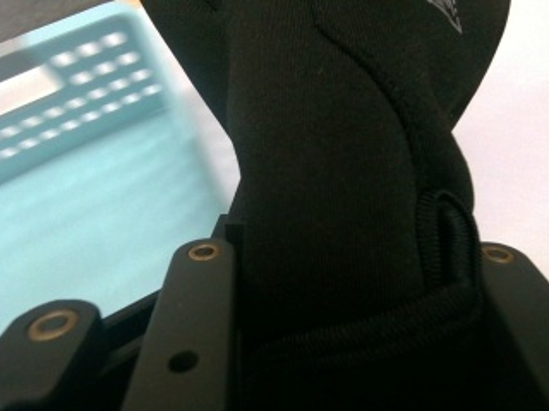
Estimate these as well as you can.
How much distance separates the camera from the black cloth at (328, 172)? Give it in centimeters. 6.9 cm
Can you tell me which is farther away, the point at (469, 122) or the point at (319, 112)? the point at (469, 122)
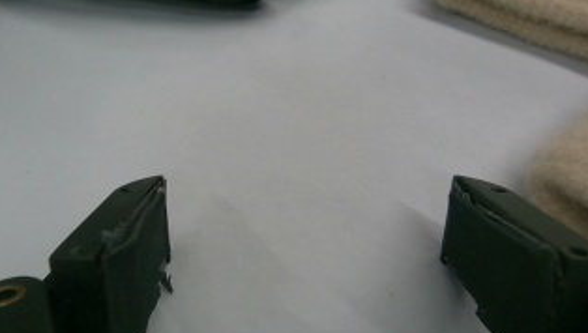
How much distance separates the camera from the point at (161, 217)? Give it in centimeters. 8.7 cm
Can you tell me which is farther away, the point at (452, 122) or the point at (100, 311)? the point at (452, 122)
